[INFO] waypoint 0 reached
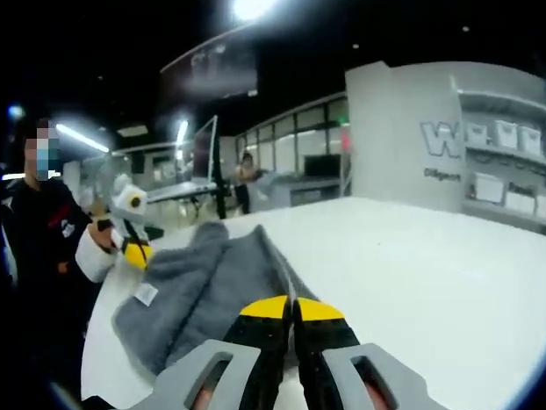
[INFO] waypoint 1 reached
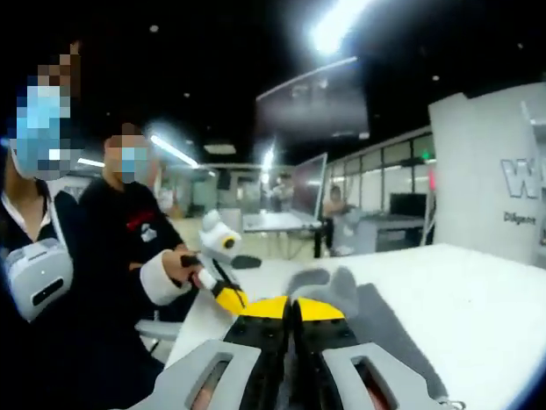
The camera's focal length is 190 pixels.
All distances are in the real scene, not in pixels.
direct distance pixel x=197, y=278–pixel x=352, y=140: 0.6 metres
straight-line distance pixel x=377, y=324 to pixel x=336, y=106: 0.7 metres
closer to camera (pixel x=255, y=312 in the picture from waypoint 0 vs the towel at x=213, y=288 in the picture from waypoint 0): pixel x=255, y=312 in the picture from waypoint 0
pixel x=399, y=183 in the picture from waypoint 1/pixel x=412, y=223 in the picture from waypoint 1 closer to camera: pixel x=412, y=223 in the picture from waypoint 1
